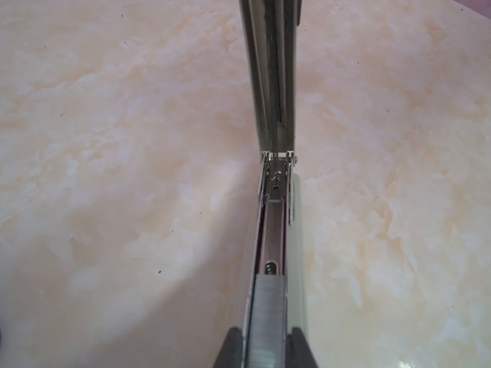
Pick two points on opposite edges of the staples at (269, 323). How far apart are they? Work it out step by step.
True size ≈ 1.1 cm
Opposite edges: (249, 323), (285, 324)
Size in the image = sqrt((285 - 249)^2 + (324 - 323)^2) = 36 px
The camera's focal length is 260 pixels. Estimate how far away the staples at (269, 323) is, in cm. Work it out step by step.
Distance = focal length * true size / size in the image = 260 * 1.1 / 36 = 7.9 cm
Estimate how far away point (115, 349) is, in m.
0.14
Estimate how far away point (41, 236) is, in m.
0.17
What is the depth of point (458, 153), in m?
0.25
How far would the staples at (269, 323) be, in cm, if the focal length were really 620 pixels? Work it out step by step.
Distance = focal length * true size / size in the image = 620 * 1.1 / 36 = 18.9 cm
